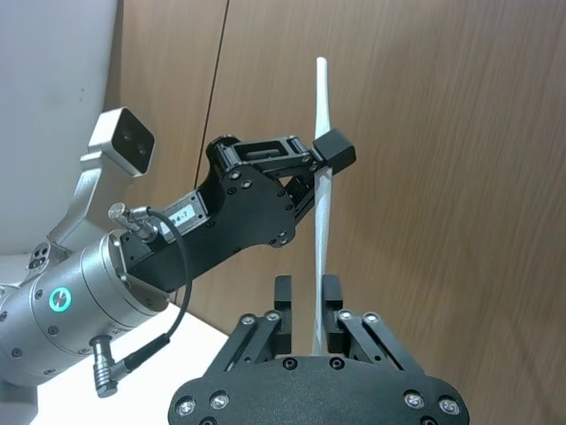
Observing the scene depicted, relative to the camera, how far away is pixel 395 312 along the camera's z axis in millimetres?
446

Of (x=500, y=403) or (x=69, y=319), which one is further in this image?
(x=500, y=403)

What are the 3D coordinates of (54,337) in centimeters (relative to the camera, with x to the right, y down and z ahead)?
(-12.8, 6.9, 19.1)

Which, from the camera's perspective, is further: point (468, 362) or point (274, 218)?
point (468, 362)

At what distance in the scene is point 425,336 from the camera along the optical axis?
42.5 cm

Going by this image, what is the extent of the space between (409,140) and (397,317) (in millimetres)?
225

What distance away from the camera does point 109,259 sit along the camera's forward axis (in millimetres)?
189

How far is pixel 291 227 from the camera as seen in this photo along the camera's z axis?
220 mm

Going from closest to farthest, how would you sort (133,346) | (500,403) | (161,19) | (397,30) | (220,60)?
1. (500,403)
2. (397,30)
3. (133,346)
4. (220,60)
5. (161,19)

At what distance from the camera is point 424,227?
42.6cm

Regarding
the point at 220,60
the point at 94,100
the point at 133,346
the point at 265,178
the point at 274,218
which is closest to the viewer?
the point at 265,178

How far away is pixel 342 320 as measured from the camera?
13.8 centimetres

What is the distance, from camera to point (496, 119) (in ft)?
1.252

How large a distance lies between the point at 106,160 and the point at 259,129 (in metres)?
0.337

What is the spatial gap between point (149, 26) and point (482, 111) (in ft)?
2.151

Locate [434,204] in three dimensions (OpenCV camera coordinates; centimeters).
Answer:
(18.2, -1.0, 41.9)

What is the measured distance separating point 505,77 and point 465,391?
14.12 inches

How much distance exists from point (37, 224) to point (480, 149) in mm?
880

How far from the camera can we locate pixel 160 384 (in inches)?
17.56

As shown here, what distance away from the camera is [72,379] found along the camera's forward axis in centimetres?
44.0

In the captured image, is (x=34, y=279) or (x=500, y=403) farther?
(x=500, y=403)

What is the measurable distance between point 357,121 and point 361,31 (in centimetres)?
12.0

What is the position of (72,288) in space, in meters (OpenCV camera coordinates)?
(-0.116, 0.041, 0.189)
